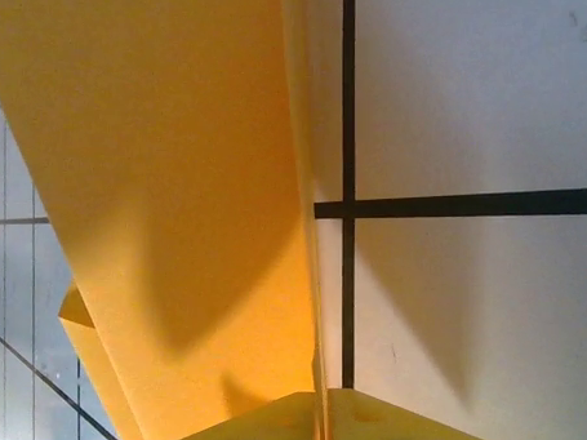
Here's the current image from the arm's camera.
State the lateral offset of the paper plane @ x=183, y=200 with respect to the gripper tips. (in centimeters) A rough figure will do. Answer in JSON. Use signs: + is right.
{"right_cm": -3}
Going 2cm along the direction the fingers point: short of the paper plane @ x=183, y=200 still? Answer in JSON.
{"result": true}
